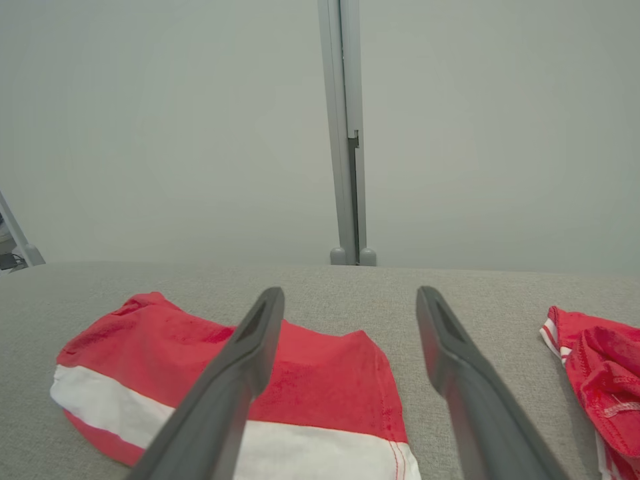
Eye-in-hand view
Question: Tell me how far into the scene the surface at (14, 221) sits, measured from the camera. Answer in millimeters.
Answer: ~1046 mm

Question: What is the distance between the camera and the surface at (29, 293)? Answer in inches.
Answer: ~19.0 in

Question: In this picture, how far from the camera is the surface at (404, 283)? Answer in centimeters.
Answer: ~40.8 cm

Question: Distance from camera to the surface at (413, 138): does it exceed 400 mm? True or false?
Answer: true

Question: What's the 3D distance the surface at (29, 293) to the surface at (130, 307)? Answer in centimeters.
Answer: ~31.7 cm

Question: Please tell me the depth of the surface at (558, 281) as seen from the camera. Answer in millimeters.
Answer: ~390 mm

